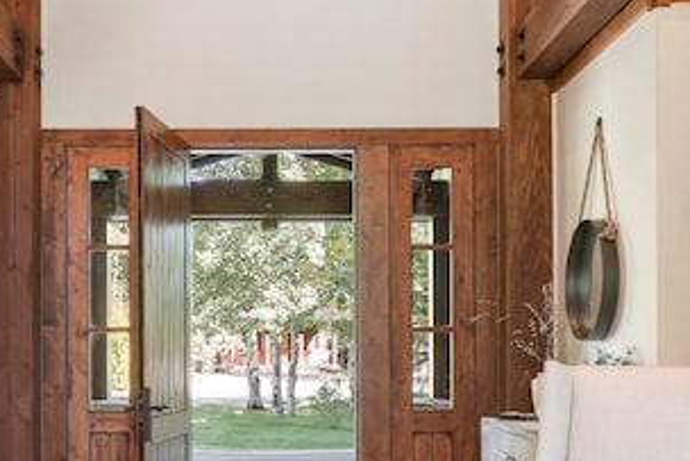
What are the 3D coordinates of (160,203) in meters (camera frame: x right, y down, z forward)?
(-0.93, -0.13, 5.22)

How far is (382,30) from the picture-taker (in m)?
5.95

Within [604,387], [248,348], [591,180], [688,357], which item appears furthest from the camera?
[248,348]

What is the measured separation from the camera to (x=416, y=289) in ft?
19.1

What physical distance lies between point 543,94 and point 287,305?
352 inches

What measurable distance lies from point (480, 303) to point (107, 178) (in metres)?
2.17

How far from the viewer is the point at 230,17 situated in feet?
19.3

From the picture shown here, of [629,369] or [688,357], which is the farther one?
[688,357]

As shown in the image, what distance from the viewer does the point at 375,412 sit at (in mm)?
5708

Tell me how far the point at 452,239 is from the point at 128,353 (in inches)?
75.4

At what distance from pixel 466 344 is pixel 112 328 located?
1964 mm

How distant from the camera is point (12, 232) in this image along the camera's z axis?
18.1ft

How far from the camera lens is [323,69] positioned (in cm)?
590

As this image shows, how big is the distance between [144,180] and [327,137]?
127cm

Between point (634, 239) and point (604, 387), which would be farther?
point (634, 239)

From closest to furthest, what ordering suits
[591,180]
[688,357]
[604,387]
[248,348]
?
[604,387]
[688,357]
[591,180]
[248,348]

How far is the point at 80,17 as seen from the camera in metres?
5.84

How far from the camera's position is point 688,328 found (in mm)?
4260

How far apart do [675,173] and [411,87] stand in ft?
6.52

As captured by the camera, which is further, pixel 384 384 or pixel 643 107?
pixel 384 384

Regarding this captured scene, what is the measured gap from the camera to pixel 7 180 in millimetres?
5534

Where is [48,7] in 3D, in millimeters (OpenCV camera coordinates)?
(-1644, -1229, 5825)

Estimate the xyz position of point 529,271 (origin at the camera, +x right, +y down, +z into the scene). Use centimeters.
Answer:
(99, 22, 569)
